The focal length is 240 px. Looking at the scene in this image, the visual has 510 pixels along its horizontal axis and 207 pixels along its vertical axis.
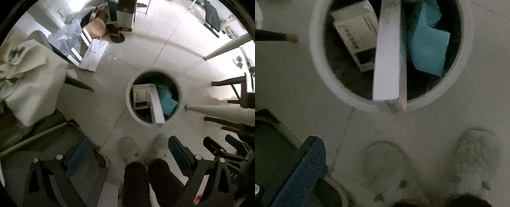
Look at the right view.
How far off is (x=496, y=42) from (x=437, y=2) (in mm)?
256

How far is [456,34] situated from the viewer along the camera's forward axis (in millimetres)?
330

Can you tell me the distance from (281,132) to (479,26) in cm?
66.3

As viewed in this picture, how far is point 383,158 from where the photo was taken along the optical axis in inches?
24.45

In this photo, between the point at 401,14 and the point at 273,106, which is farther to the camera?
the point at 273,106

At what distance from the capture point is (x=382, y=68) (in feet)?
1.081

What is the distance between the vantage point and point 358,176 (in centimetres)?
69.5

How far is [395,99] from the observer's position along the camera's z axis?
309mm

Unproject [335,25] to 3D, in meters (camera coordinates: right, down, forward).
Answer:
(-0.082, -0.128, 0.381)

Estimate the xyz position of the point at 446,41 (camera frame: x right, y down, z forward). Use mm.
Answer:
(89, -86, 319)

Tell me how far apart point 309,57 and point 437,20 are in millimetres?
441

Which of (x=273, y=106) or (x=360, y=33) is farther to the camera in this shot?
(x=273, y=106)

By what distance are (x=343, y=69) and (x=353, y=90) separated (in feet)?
0.157

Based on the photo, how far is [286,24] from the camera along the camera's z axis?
2.204 ft

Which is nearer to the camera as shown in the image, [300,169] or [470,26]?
[300,169]

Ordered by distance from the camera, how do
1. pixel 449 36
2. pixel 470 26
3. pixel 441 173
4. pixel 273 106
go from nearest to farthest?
1. pixel 470 26
2. pixel 449 36
3. pixel 441 173
4. pixel 273 106

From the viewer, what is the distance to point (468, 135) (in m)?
0.584

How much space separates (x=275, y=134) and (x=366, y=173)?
312 mm

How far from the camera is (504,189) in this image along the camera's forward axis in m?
0.598

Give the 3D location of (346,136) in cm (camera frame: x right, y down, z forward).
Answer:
(-10.4, 9.6, 67.9)

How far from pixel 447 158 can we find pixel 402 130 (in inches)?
5.62

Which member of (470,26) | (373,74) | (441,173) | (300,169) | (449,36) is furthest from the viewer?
(441,173)

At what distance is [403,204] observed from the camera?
53.2 cm
